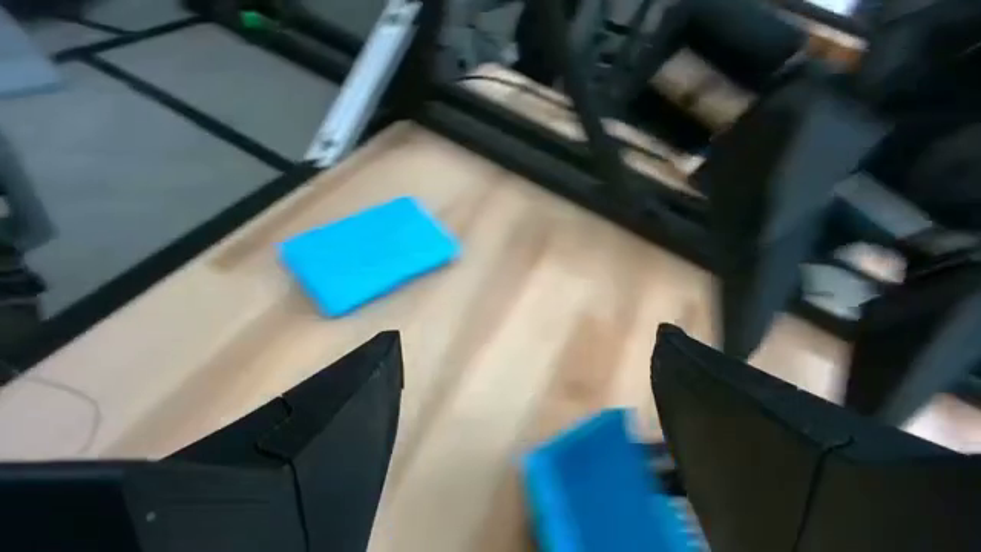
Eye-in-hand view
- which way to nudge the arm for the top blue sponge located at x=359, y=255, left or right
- left
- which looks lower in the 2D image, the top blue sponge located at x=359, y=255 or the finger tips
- the finger tips
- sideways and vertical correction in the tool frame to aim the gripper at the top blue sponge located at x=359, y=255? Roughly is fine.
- 10 cm to the left / 5 cm down
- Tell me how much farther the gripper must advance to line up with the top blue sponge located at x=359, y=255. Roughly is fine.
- about 22 cm
